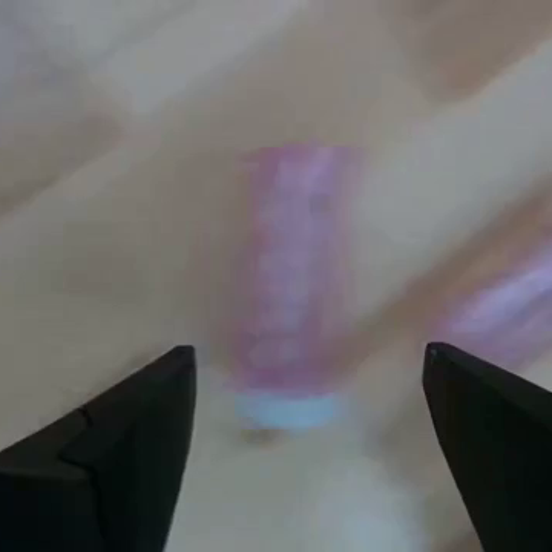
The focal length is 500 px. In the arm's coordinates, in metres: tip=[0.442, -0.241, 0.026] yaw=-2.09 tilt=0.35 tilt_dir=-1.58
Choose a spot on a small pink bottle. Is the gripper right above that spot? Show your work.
Small pink bottle: pixel (287, 397)
Going straight down, the gripper lands at: (274, 337)
Gap right in the picture ≈ 0.004 m
Gap up in the picture ≈ -0.017 m
Picture right, in the arm's axes = (cos(yaw), sin(yaw)) = (cos(-2.09), sin(-2.09)) = (-0.496, -0.868)
Picture up, in the arm's axes = (-sin(yaw), cos(yaw)) = (0.868, -0.496)
Move = gap right × picture right + gap up × picture up = 0.004 × (-0.496, -0.868) + (-0.017) × (0.868, -0.496) = (-0.017, 0.005) m
New position = tip + move = (0.442, -0.241) + (-0.017, 0.005) = (0.425, -0.236) m
Distance to move = √((-0.017)² + 0.005²) = 0.018 m
Lined up (within 0.02 m)? 0.018 < 0.02, so yes
